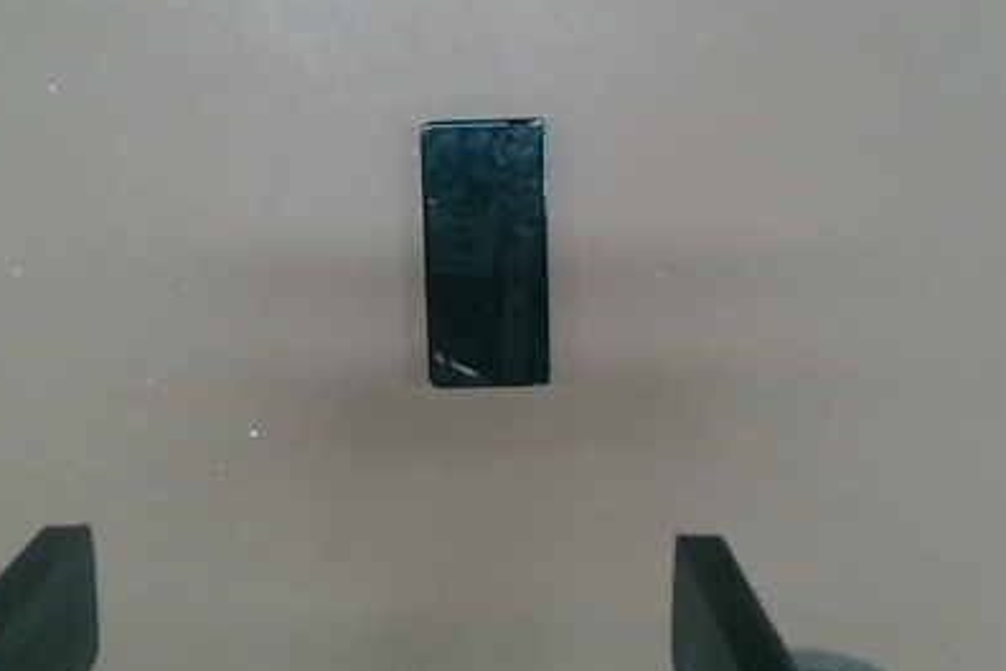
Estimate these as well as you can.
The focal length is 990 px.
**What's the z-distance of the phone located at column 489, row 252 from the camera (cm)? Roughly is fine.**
around 58 cm

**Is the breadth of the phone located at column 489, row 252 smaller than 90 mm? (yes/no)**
yes

